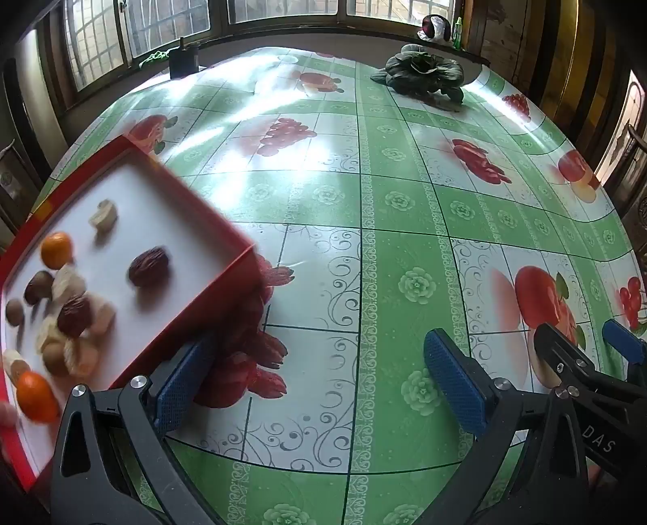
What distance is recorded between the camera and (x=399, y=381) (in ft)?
0.34

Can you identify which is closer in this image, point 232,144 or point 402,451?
point 402,451

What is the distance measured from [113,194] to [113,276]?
106 mm

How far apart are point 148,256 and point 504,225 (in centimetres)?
25.3

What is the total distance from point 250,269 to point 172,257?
0.06m

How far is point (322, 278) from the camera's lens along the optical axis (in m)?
0.14

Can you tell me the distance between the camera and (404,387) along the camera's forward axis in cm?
10.1

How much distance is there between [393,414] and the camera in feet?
0.31

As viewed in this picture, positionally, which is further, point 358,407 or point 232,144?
point 232,144

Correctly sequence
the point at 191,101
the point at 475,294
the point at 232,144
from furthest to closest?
the point at 191,101 → the point at 232,144 → the point at 475,294

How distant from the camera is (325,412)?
0.10 metres

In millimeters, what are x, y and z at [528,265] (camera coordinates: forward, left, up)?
(141, -158, -1)

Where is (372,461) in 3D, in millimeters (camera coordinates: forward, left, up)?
(81, -23, -86)

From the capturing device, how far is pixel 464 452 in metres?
0.08

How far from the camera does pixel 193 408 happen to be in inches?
3.63

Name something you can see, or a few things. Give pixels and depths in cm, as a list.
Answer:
- red tray [194,307]: 9.0 cm
- table [364,226]: 15.7 cm

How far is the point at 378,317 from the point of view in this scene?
12.2 centimetres

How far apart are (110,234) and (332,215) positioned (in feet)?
0.57
